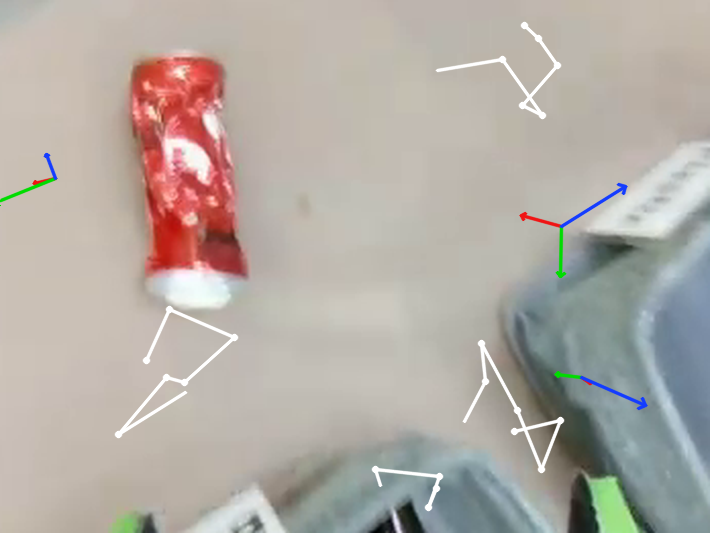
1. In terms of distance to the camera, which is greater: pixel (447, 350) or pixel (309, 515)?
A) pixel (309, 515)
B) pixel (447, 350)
B) pixel (447, 350)
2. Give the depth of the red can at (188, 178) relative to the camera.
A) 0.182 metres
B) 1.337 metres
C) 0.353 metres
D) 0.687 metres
C) 0.353 metres
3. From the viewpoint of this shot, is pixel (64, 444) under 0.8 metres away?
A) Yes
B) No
A) Yes
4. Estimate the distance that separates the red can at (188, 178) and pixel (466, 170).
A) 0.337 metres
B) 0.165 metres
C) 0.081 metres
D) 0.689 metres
B) 0.165 metres
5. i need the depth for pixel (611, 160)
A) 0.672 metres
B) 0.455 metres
B) 0.455 metres
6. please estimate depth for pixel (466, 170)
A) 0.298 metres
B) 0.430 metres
B) 0.430 metres
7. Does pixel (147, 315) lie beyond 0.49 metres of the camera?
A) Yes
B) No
B) No
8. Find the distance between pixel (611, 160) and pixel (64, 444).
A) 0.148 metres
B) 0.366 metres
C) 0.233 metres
B) 0.366 metres
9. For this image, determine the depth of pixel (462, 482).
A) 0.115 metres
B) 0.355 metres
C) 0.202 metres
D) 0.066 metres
B) 0.355 metres
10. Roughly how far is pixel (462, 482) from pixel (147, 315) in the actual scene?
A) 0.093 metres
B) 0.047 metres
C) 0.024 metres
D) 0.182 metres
D) 0.182 metres
